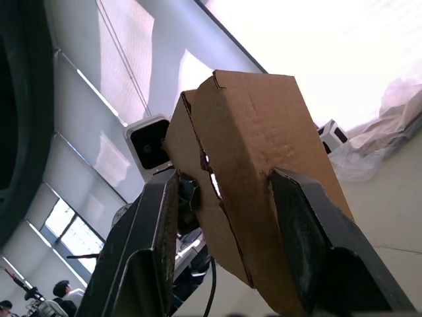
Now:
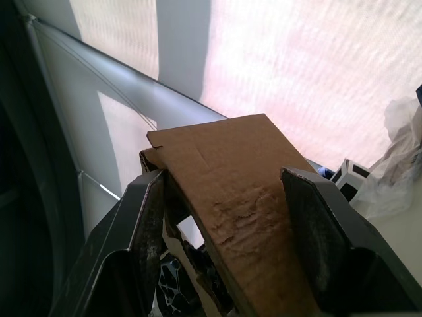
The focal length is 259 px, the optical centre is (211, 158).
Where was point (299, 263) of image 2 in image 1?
on the gripper
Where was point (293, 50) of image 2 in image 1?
out of view
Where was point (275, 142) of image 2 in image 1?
moved
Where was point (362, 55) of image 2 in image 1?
[395, 19]
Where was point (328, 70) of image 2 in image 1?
[353, 25]
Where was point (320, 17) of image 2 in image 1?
out of view
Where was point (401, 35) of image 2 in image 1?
out of view
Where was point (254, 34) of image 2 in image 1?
out of view
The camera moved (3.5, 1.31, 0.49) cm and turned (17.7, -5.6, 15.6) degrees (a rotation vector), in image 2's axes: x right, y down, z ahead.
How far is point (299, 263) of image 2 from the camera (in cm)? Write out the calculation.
Same point in image 1: it moves with the camera, so can't triangulate
Estimated depth ~ 8.8 cm
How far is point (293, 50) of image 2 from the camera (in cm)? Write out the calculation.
Same point in image 1: out of view, so can't triangulate
Estimated depth ~ 77.8 cm
